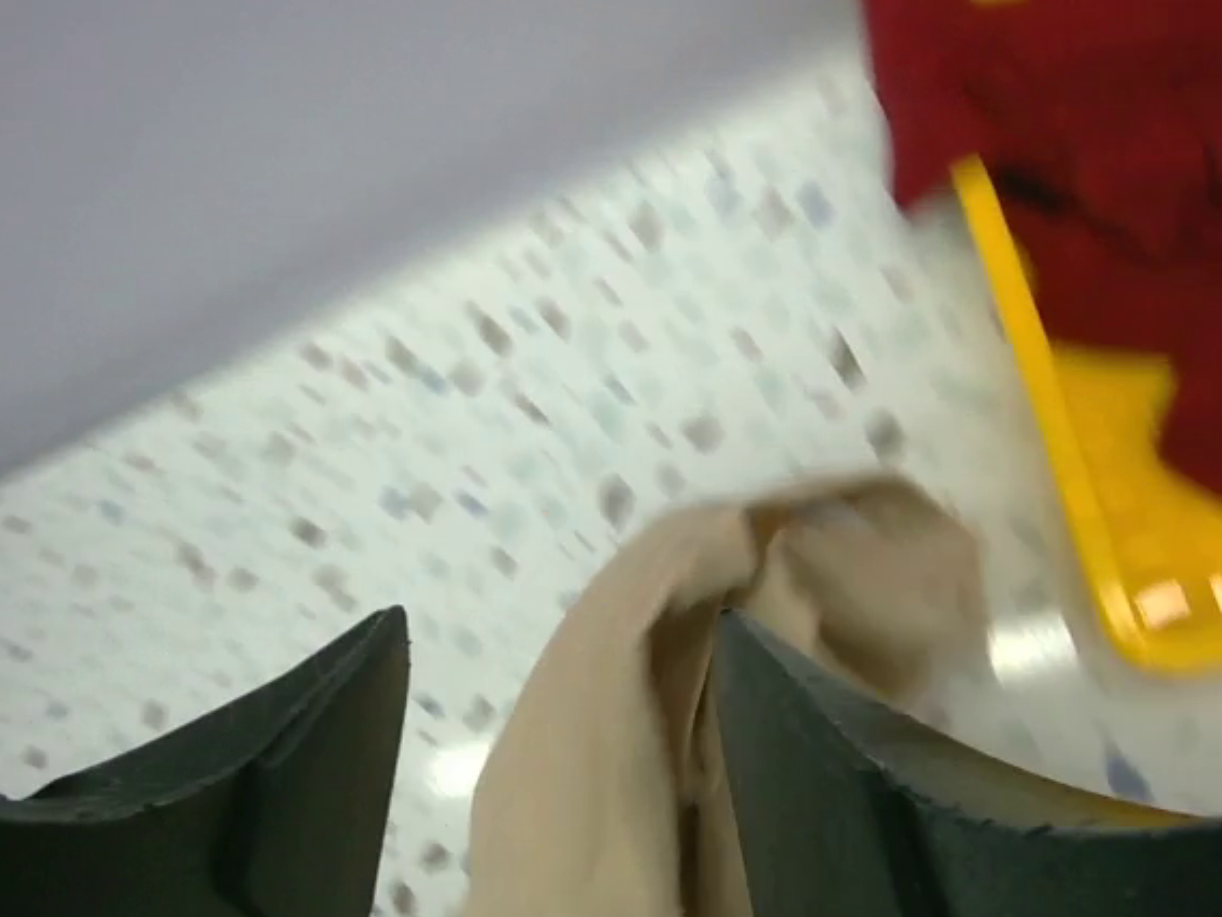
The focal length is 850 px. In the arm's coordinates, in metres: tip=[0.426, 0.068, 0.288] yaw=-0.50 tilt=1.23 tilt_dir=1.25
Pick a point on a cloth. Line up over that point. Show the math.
Cloth: pixel (1096, 106)
Going straight down, the gripper lands at: (845, 734)
Gap right in the image ≈ 0.135 m
Gap up in the image ≈ 0.240 m
Image right, in the arm's axes = (cos(yaw), sin(yaw)) = (cos(-0.50), sin(-0.50)) = (0.878, -0.479)
Image up, in the arm's axes = (-sin(yaw), cos(yaw)) = (0.479, 0.878)
Move = gap right · image right + gap up · image up = 0.135 · (0.878, -0.479) + 0.240 · (0.479, 0.878) = (0.233, 0.146) m
Target = tip + move = (0.426, 0.068) + (0.233, 0.146) = (0.659, 0.214) m
Length of the move = √(0.233² + 0.146²) = 0.275 m
Lined up before the move (within 0.02 m)? 0.275 ≥ 0.02, so no
